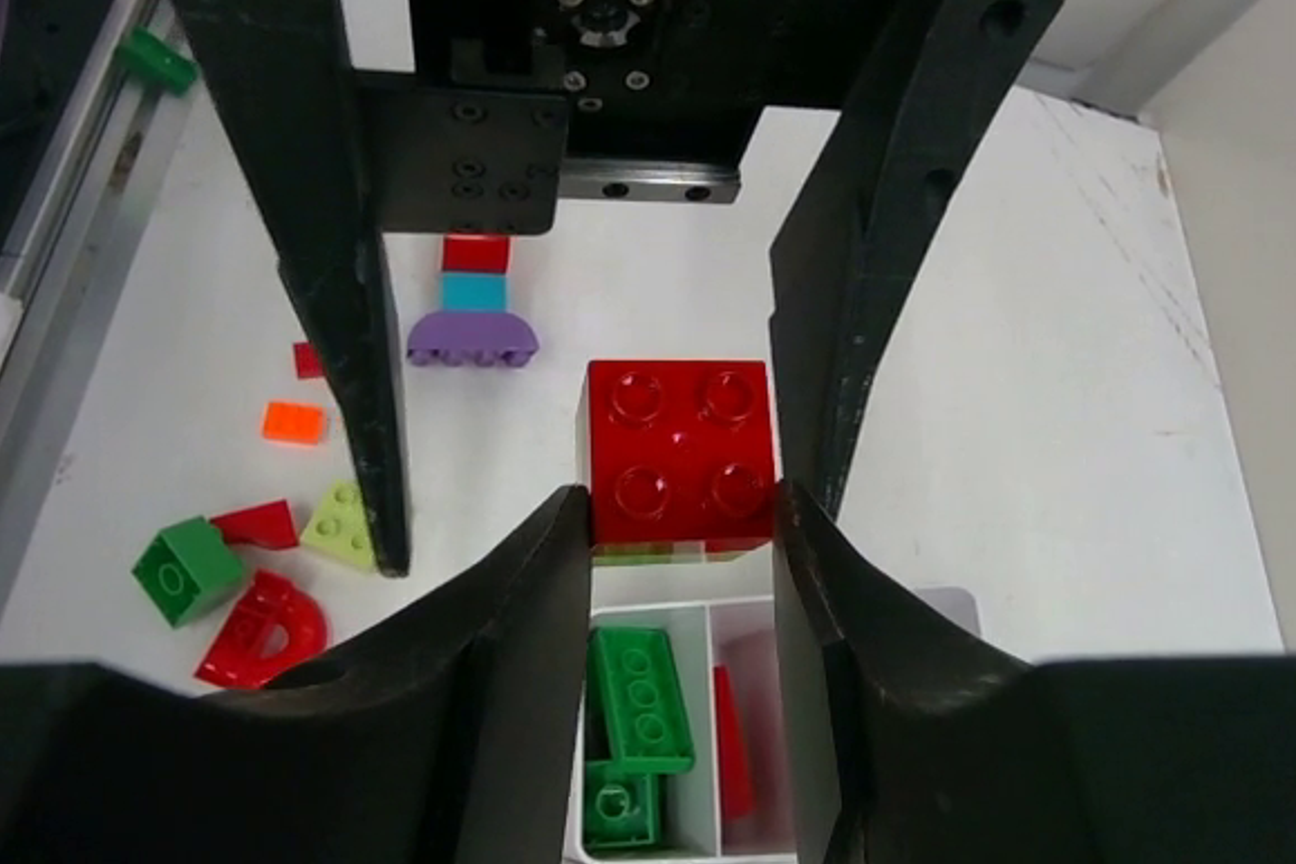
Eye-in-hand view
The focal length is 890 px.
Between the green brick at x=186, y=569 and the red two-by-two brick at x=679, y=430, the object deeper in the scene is the green brick.
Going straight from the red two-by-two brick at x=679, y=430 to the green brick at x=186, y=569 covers two hundred ninety-one millimetres.
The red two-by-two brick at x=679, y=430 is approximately thirty-two millimetres in width.
